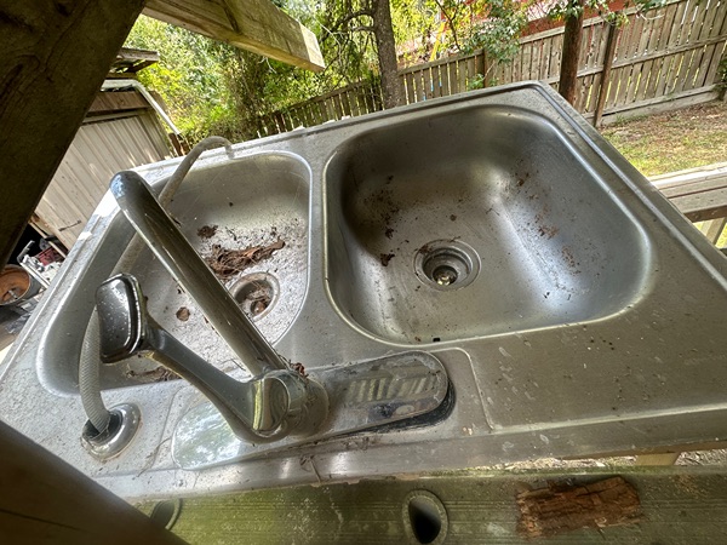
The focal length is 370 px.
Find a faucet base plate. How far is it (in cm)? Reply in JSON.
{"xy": [347, 409], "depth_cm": 32.5}
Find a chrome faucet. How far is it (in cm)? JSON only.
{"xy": [270, 379], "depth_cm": 27.0}
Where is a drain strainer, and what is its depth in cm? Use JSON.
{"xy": [446, 264], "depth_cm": 66.8}
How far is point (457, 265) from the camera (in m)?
0.665
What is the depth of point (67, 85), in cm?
21.1
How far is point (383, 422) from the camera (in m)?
0.313
